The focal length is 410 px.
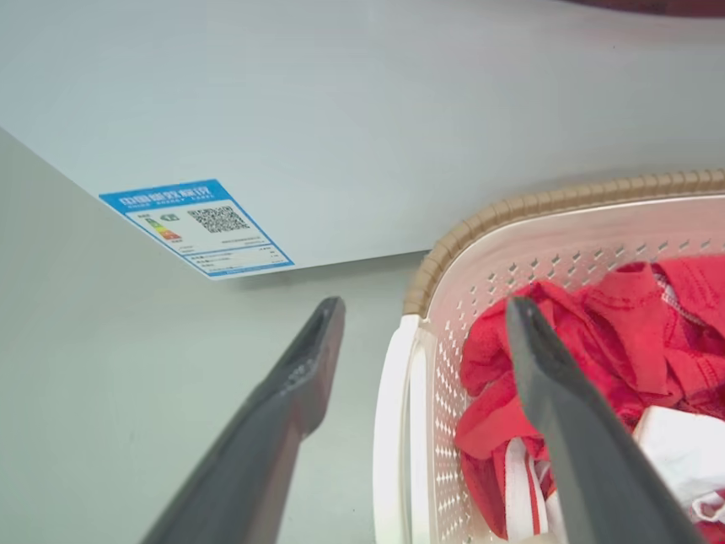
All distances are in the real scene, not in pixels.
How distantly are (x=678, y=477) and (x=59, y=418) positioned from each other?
1.463 feet

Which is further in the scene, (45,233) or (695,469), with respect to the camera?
(45,233)

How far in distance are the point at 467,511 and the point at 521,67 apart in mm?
224

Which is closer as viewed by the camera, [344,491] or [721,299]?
[721,299]

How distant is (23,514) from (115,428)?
9.4cm

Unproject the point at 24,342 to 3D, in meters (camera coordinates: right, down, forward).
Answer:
(-0.301, 0.064, 0.397)

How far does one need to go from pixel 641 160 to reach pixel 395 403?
0.169 metres

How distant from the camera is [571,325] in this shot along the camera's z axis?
0.677 ft

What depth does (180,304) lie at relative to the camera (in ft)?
1.254

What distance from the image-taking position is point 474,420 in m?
0.229

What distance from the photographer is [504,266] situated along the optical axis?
0.217 metres

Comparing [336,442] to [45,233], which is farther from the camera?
[45,233]

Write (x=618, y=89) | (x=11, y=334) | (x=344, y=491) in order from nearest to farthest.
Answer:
(x=618, y=89), (x=344, y=491), (x=11, y=334)

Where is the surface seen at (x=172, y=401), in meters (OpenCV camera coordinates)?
(-0.152, 0.105, 0.347)

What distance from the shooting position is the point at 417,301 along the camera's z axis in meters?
0.176

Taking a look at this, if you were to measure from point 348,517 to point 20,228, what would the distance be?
0.424 metres

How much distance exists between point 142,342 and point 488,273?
1.007ft

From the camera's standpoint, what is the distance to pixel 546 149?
186mm

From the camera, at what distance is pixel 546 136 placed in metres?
0.178

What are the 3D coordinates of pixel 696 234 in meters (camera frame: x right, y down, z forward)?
(0.176, -0.021, 0.193)

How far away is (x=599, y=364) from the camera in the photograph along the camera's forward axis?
0.199 meters

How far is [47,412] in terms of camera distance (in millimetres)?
365

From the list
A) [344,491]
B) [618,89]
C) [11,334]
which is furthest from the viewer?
[11,334]
